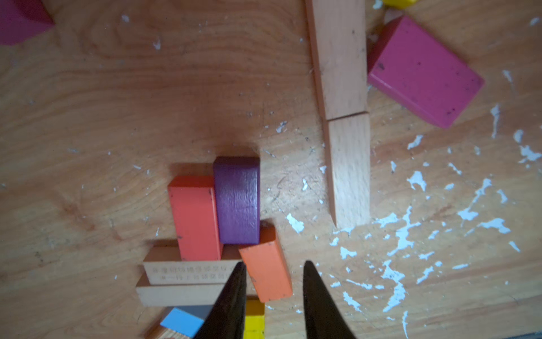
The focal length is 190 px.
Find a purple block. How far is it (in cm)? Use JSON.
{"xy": [236, 171], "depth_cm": 11.9}
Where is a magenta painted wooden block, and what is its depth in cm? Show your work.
Pixel: (415, 69)
Edges: (377, 41), (465, 108)
Apparent size = √((465 − 377)² + (108 − 41)²) = 111 px
Physical size ≈ 6.3 cm
Distance from the camera = focal length × physical size ÷ apparent size = 190 × 6.3 ÷ 111 = 10.8 cm
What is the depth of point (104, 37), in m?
0.10
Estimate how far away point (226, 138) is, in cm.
12.6
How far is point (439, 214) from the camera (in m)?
0.15
